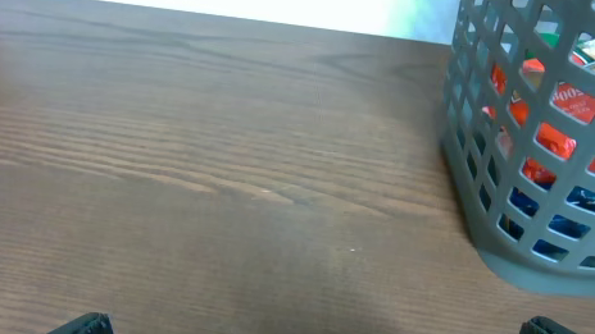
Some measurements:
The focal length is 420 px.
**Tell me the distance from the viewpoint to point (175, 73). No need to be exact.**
47 centimetres.

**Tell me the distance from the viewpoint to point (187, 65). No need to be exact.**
48 centimetres.

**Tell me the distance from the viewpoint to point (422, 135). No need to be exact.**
41 centimetres.

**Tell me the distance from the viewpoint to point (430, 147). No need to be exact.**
39 centimetres.

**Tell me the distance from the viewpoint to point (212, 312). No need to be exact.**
25 centimetres.

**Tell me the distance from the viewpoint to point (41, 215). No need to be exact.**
30 centimetres.

